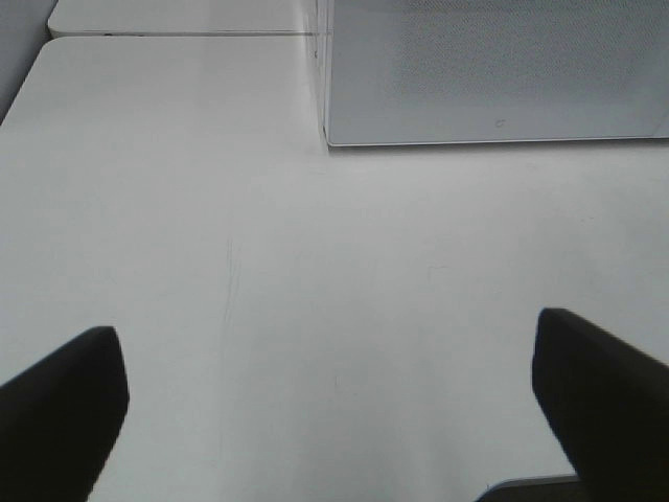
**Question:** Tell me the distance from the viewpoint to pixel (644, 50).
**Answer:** 18.4 in

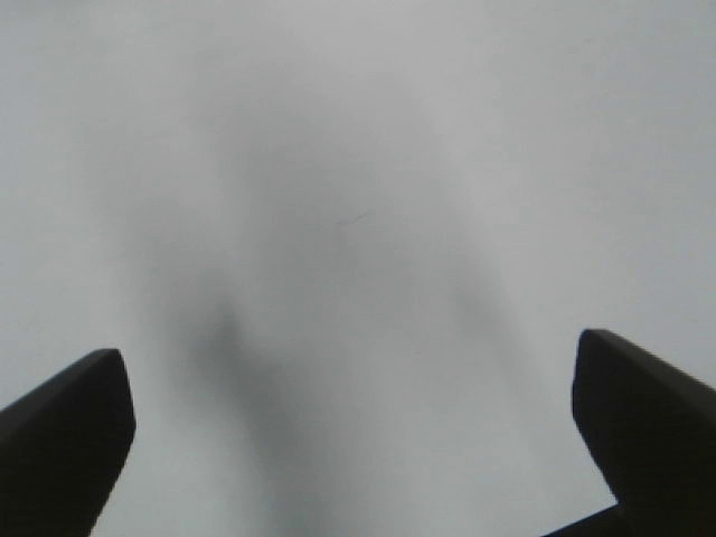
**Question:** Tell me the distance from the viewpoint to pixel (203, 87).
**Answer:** 10.8 in

